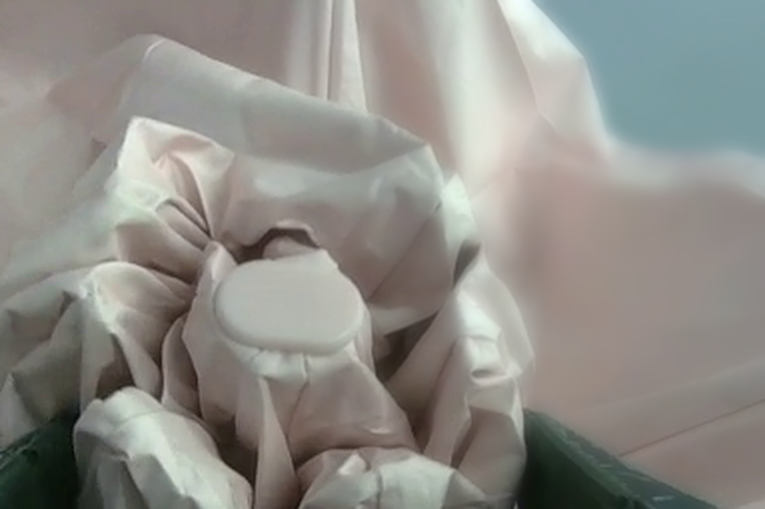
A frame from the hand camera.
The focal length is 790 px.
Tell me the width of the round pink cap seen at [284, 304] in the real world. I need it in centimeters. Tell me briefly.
About 2.6 cm across.

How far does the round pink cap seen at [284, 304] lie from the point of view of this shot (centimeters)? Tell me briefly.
About 13.7 cm.

